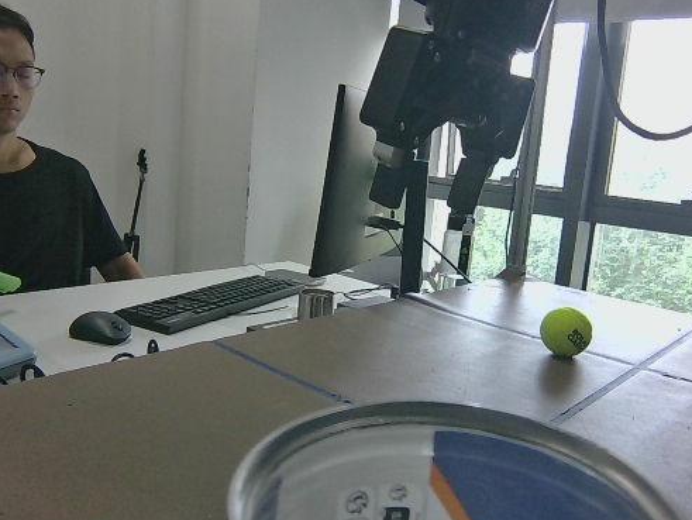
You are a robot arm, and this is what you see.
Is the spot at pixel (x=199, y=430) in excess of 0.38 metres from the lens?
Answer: Yes
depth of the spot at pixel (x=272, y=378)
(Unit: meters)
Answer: Around 0.72 metres
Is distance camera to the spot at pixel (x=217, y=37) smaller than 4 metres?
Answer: Yes
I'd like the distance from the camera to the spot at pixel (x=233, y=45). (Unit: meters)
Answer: Around 2.40 metres
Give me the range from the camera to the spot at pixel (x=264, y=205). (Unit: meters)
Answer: Around 2.51 metres
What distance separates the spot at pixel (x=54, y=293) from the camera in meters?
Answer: Around 1.34 metres
